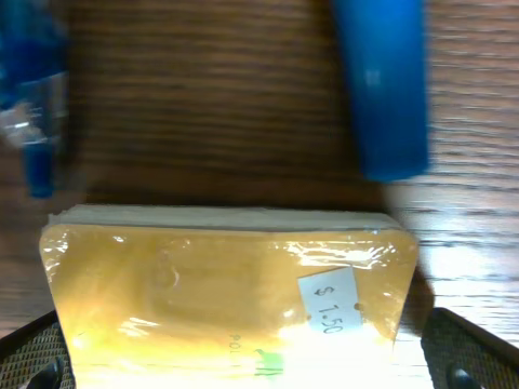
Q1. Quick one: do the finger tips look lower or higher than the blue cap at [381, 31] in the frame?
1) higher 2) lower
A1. 2

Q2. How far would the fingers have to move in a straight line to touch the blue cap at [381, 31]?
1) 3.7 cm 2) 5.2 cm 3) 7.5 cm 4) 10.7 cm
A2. 3

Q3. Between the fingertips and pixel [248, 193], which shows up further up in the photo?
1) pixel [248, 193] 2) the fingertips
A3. 1

